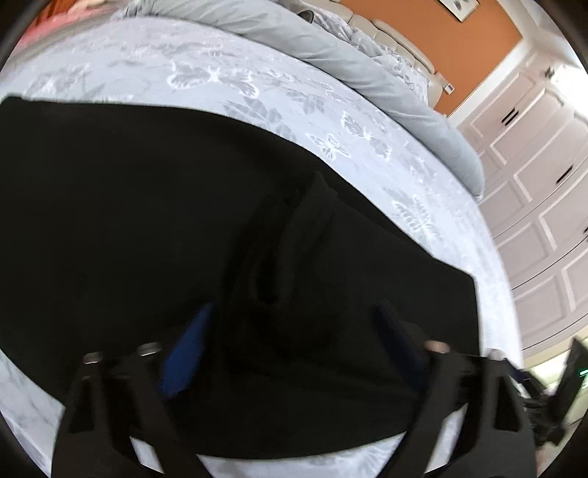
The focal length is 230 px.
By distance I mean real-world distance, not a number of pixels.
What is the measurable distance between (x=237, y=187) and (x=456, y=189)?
813mm

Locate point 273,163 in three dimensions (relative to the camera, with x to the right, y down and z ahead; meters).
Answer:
(-0.015, -0.058, 0.166)

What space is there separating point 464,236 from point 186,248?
556mm

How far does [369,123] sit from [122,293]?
0.543 meters

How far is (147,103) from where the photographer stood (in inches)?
6.70

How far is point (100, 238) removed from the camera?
0.088m

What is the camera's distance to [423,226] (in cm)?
30.6

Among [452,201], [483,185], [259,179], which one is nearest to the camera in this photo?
[259,179]

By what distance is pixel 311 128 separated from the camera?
288 mm

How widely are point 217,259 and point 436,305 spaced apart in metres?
0.231

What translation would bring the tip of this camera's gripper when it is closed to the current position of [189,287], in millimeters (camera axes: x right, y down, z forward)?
(-56, -9, -18)

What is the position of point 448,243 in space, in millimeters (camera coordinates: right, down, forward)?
(278, 8, 335)

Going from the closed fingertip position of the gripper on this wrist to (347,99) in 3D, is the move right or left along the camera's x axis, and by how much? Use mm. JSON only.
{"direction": "right", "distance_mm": 142}

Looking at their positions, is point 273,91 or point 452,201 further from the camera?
point 452,201

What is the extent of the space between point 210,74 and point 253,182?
251mm

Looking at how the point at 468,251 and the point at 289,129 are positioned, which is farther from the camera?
the point at 468,251

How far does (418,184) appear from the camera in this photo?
40.1cm

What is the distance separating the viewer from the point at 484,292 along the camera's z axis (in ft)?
1.122

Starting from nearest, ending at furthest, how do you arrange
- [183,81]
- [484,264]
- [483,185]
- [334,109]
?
[183,81] < [334,109] < [484,264] < [483,185]

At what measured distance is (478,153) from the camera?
4.720 feet

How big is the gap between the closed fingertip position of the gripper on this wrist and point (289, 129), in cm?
21.3

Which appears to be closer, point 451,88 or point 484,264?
point 484,264

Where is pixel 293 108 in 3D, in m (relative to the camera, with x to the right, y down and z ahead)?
(0.002, -0.198, 0.301)

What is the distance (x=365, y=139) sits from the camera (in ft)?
1.214

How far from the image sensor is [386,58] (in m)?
0.812

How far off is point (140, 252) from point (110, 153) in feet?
0.267

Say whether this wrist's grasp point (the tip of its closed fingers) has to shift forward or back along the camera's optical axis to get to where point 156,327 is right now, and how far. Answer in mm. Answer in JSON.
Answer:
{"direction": "back", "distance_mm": 37}
